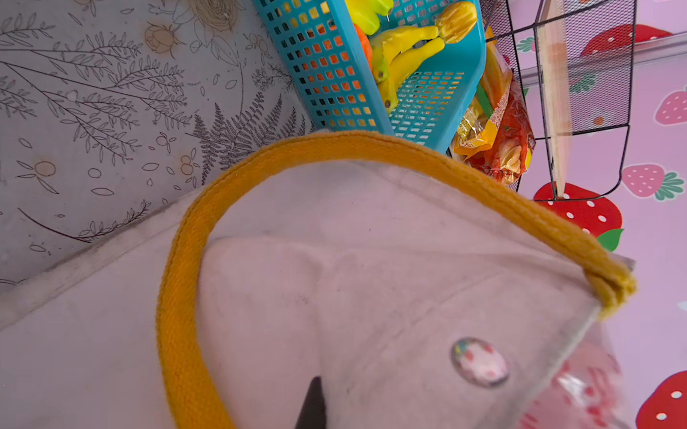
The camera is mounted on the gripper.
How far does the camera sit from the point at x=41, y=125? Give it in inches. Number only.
7
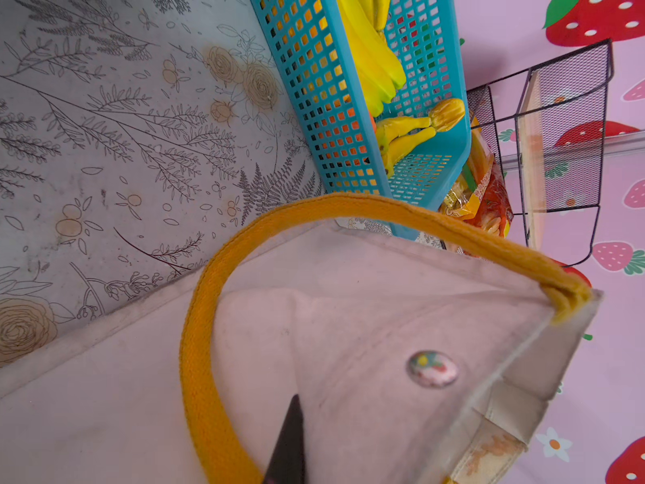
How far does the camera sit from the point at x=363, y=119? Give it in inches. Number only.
10
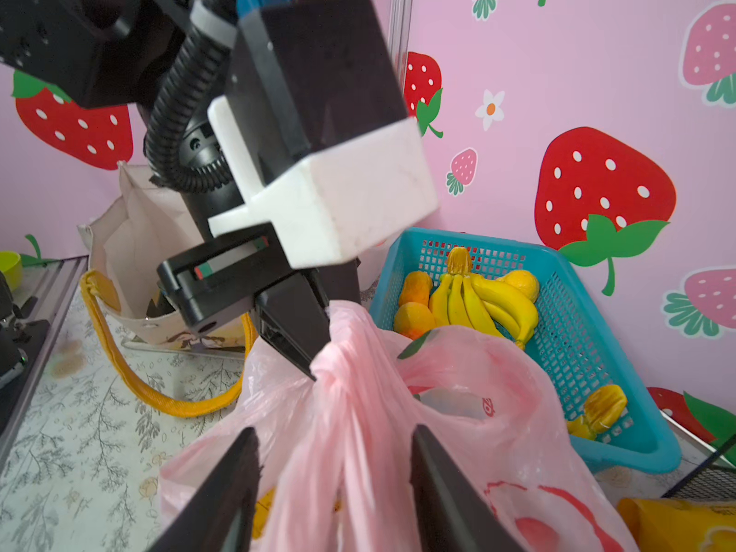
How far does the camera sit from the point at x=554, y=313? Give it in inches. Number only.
19
